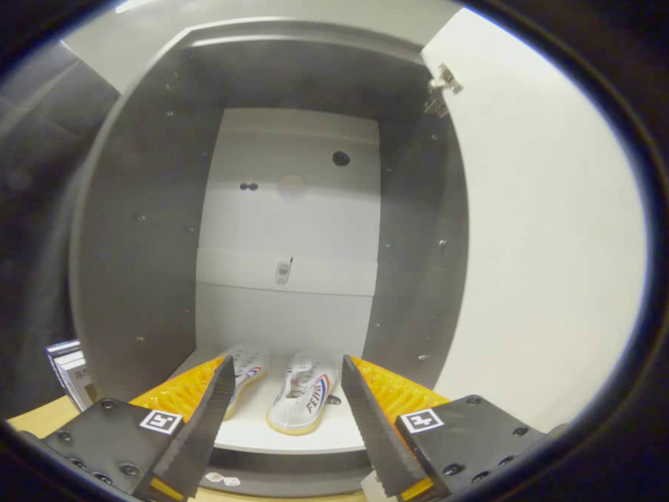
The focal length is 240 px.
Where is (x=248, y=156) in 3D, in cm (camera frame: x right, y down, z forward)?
(-16.0, -21.6, 42.4)

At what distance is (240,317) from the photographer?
16.19 inches

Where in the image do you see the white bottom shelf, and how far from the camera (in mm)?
(253,434), 179 mm

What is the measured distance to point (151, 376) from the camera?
0.685 ft

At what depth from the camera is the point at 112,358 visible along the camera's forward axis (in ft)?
0.47

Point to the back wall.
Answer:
[290,239]

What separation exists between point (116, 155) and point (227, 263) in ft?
0.98

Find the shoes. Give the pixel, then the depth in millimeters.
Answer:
(301, 395), 244 millimeters

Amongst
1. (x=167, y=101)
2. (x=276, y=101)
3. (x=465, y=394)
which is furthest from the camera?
(x=276, y=101)

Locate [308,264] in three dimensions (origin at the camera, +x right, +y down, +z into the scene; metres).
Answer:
(-0.047, 0.028, 0.438)

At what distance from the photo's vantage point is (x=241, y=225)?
0.42m

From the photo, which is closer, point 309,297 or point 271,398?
point 271,398

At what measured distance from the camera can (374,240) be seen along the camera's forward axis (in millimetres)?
463

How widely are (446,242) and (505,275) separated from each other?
97 millimetres

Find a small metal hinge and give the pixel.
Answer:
[441,86]

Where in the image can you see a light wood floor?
[44, 418]

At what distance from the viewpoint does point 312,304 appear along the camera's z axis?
1.433 ft

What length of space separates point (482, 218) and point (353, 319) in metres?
0.33

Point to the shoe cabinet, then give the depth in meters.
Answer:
(141, 231), 0.211 meters

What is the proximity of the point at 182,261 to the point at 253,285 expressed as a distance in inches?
5.44

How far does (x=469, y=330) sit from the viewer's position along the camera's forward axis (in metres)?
0.18

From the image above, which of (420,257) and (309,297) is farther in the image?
(309,297)

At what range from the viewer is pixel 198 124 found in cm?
30.9
